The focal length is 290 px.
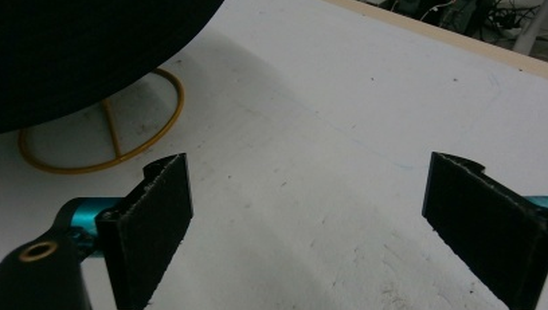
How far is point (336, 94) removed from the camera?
0.296 meters

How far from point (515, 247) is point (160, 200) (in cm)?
8.8

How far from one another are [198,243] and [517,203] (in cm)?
18.1

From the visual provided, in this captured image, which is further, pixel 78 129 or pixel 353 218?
pixel 78 129

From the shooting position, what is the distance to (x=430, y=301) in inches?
6.65

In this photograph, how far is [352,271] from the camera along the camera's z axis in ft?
0.599

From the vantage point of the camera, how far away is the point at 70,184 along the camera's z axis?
0.244 metres

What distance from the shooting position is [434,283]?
0.573 ft

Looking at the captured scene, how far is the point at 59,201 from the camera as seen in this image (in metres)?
0.234

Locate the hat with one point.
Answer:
(86, 47)

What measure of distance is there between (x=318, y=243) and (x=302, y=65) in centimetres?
21.3

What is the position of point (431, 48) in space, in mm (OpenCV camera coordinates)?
(186, -125, 339)

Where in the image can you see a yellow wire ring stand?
(117, 159)

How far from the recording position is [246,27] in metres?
0.403

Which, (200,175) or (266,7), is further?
(266,7)

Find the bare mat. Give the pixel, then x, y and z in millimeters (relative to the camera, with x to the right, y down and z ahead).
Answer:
(314, 227), at (29, 51, 204)

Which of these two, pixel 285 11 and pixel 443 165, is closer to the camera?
pixel 443 165

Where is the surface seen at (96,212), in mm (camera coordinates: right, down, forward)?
(-44, 14, 73)

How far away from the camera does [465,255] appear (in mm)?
83

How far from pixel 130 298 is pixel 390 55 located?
13.79 inches
